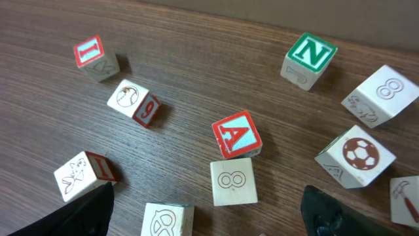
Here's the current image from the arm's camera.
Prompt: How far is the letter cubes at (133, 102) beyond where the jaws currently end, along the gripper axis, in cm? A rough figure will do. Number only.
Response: 10

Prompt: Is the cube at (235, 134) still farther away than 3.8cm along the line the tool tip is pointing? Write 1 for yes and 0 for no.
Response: 1

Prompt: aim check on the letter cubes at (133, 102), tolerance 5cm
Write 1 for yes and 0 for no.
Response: 0

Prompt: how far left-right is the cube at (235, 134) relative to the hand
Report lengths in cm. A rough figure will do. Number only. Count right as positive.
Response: 2

